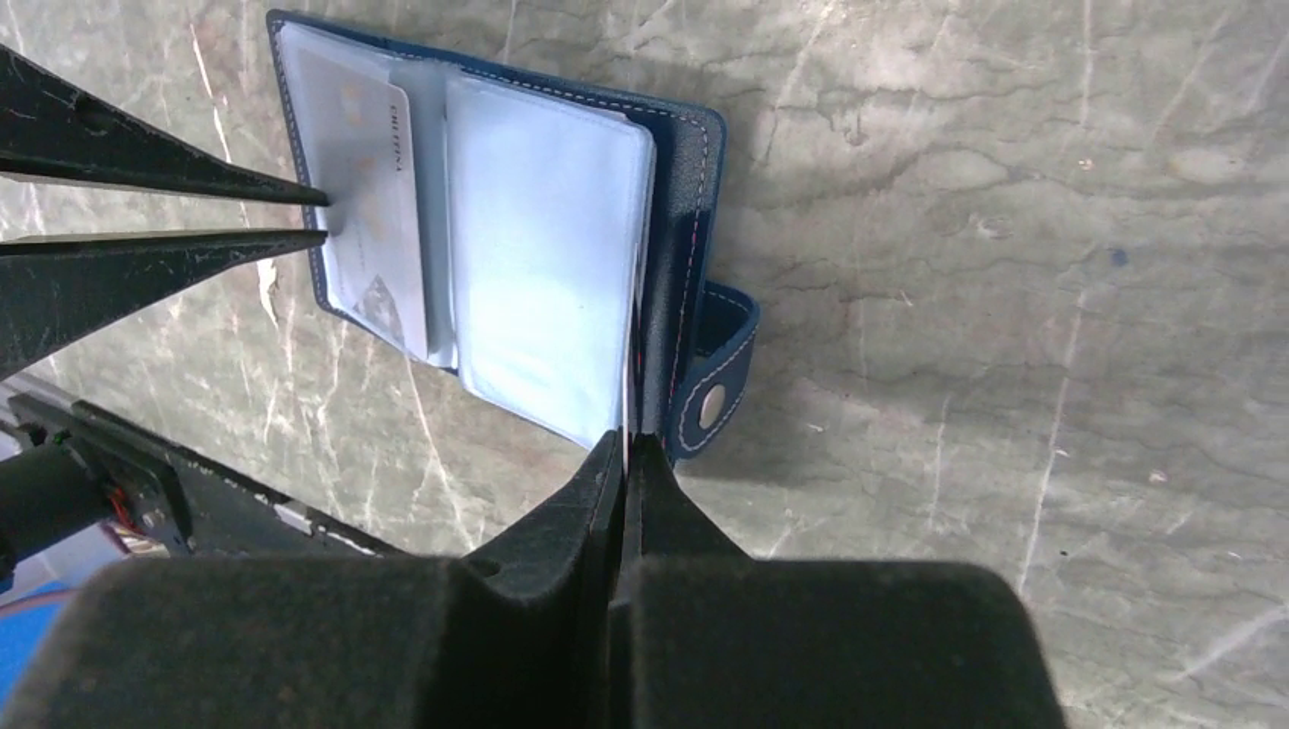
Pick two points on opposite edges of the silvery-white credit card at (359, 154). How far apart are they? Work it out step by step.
Actual size ~ 8.8 cm
Opposite edges: (338, 42), (396, 345)
Apparent size = sqrt((396 - 338)**2 + (345 - 42)**2) = 309 px
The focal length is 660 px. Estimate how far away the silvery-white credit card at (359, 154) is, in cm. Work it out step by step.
Distance = focal length * actual size / apparent size = 660 * 8.8 / 309 = 18.8 cm
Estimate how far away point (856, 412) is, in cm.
16.5
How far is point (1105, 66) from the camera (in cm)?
11.5
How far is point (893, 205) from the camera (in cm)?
14.1
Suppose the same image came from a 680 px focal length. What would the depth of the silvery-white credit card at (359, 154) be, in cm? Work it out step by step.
Distance = focal length * actual size / apparent size = 680 * 8.8 / 309 = 19.4 cm
